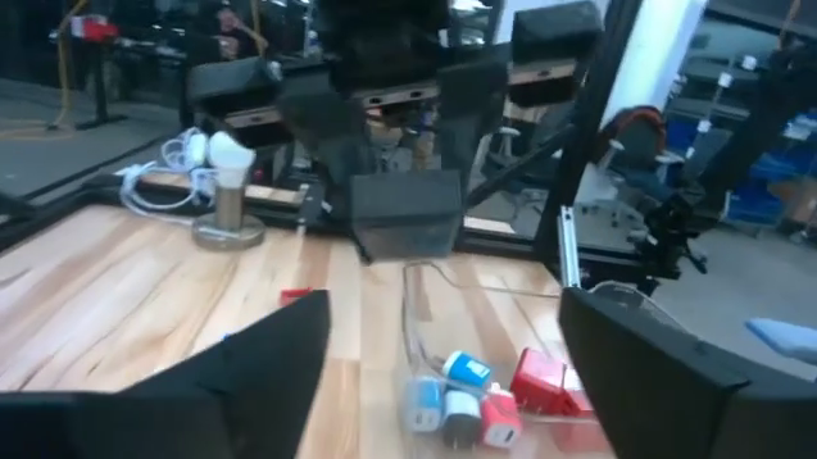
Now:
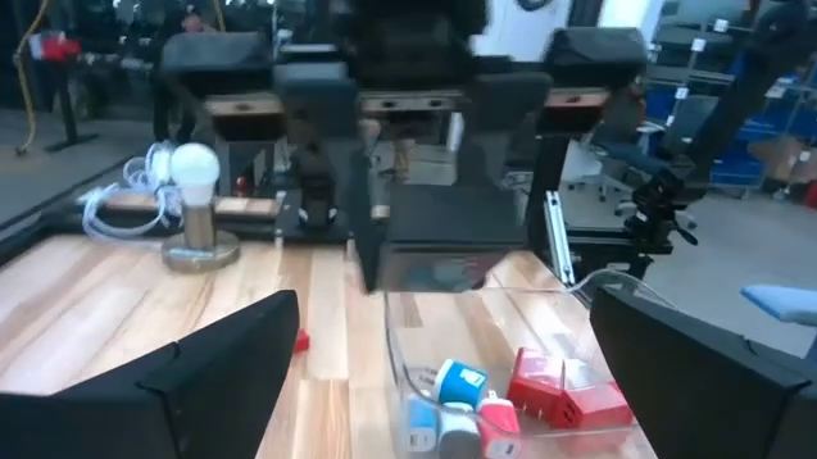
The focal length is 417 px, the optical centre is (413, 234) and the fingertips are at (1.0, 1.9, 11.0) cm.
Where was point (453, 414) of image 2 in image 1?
[459, 397]
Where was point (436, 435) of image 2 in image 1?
[441, 416]
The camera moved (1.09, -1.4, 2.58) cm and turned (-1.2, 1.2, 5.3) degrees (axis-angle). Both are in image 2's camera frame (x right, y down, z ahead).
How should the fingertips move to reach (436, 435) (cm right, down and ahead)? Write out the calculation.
Match in image 1: (441, 416)
Lens distortion: small
Corrected for the turn = (441, 416) rotated by (1.2, -1.2, -5.3) degrees = (448, 403)
Disparity in y = 403 − 435 = -32 px
Pixels from centre = 403 − 234 = 169 px
Depth = (focal length × move down − pixels from centre × move ahead) / disparity = (417 × (-1.4) − 169 × 2.58) / (-32) = (-583.8 − 436.02) / (-32) = -1019.82 / (-32) = 31.9 cm
Right of the camera = (x − centre x) × depth / focal length = (436 − 413) × 31.9 / 417 = 1.8 cm
Down from the camera = (y − centre y) × depth / focal length = (435 − 234) × 31.9 / 417 = 15.4 cm
Offset = (right, down, depth) − fingertips = (1.8, 15.4, 31.9) − (1.0, 1.9, 11.0) = (0.8, 13.5, 20.9) cm
Is that point where the fingertips would close? no
